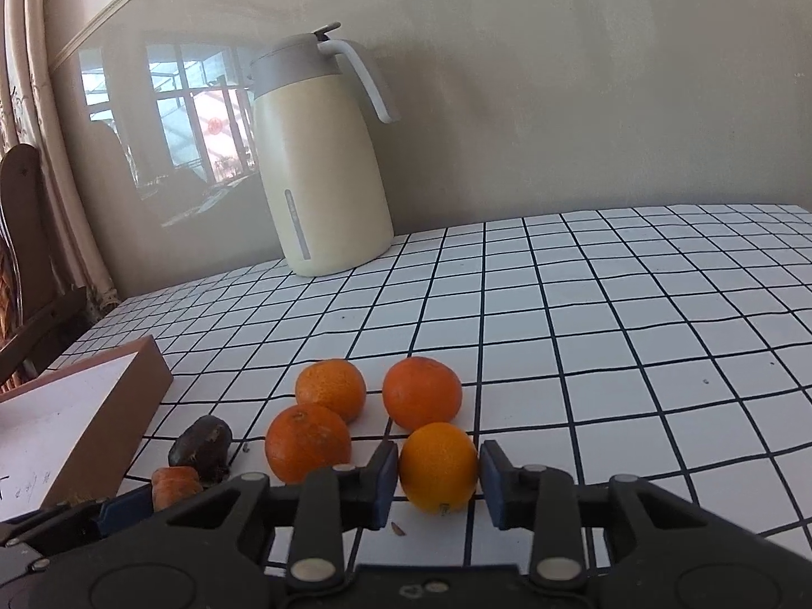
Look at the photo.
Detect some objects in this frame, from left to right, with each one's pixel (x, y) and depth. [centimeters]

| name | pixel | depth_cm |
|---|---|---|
| orange carrot piece | [179, 473] | 17.1 |
| cream thermos jug | [320, 174] | 38.7 |

